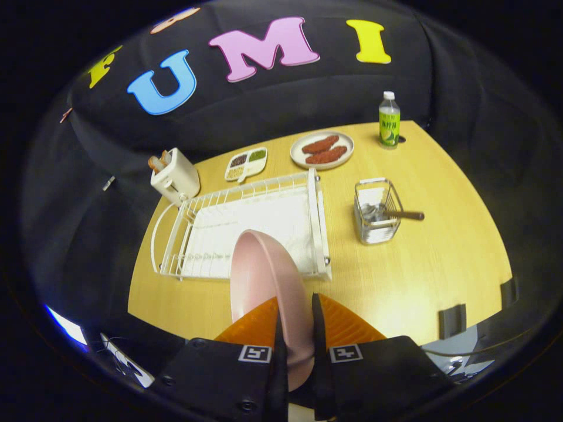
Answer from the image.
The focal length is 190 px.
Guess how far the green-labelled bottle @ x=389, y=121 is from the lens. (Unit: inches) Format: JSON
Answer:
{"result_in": 16.0}
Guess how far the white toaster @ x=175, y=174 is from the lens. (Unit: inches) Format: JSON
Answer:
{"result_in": 21.2}
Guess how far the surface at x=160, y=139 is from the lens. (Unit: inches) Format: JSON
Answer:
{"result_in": 26.9}
